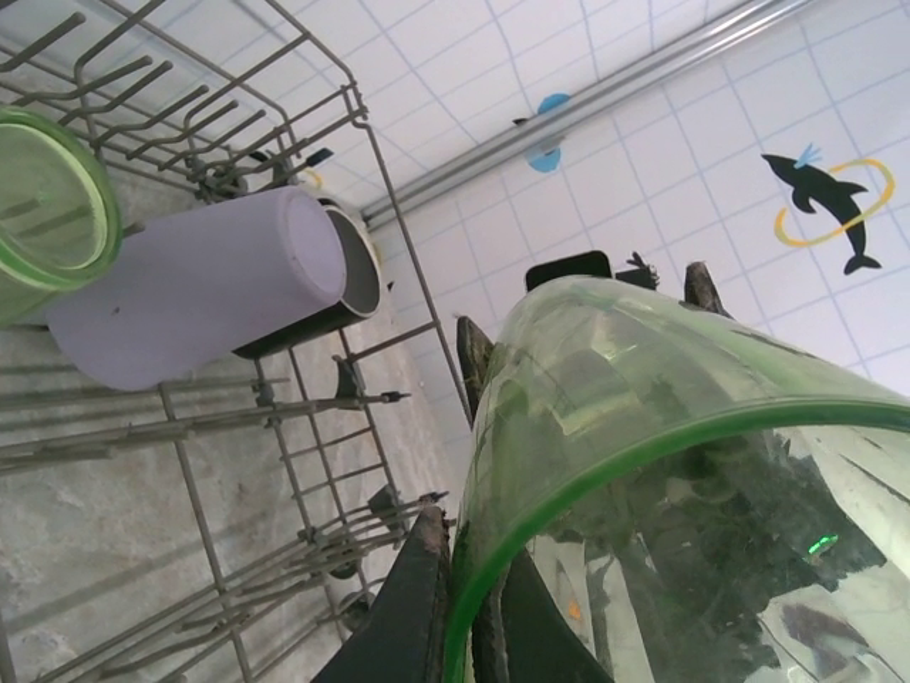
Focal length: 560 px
Pretend the robot grabs the lilac cup and brings it to the black mug. Does the gripper carry it left or right in the frame? Format: JSON
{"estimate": "right"}

Does the lilac cup come in wider than 4.5cm? Format: JSON
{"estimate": true}

Toward which side of the image, left or right, must the rack near (285, 413) move to be horizontally centred? Format: JSON
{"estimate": "right"}

